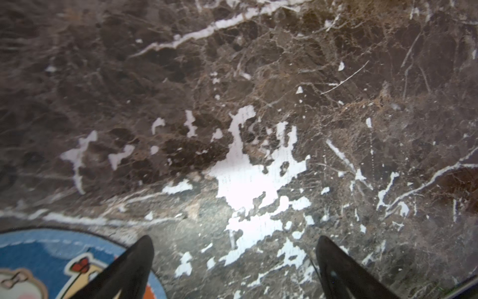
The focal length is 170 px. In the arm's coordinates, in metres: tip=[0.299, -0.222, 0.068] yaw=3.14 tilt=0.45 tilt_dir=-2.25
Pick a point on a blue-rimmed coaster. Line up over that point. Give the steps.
Blue-rimmed coaster: at (50, 260)
Where the gripper would land: (216, 201)
Offset right in the image ≈ -0.122 m
Offset up in the image ≈ -0.027 m
Image right, in the arm's axes = (cos(yaw), sin(yaw)) = (cos(3.14), sin(3.14)) = (-1.000, 0.002)
Image up, in the arm's axes = (-sin(yaw), cos(yaw)) = (-0.002, -1.000)
Move = offset right × image right + offset up × image up = -0.122 × (-1.000, 0.002) + (-0.027) × (-0.002, -1.000) = (0.122, 0.027) m
Target = tip + move = (0.299, -0.222) + (0.122, 0.027) = (0.421, -0.195) m
Length of the move = √(0.122² + 0.027²) = 0.125 m
Already lined up (within 0.02 m)? 0.125 ≥ 0.02, so no
